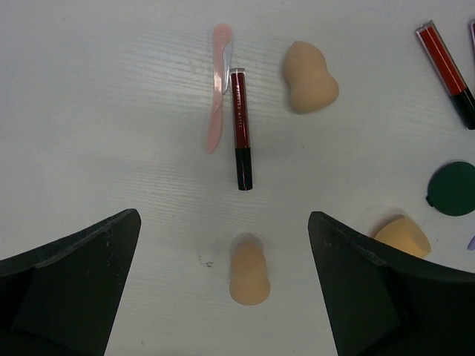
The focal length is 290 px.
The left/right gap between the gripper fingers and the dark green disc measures 210mm to the right.
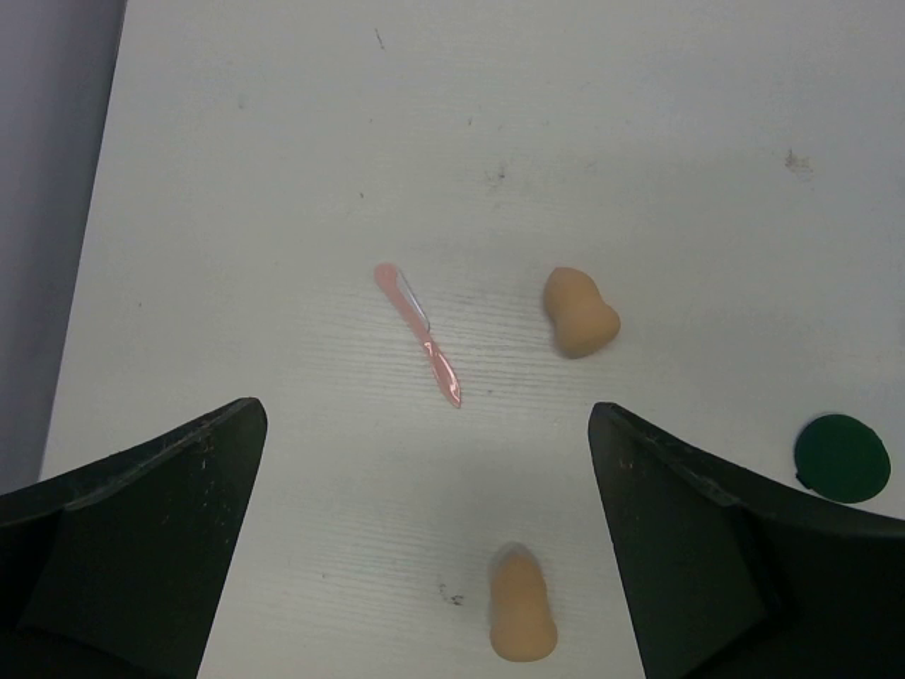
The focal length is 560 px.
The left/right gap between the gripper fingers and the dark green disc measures 242mm to the right.
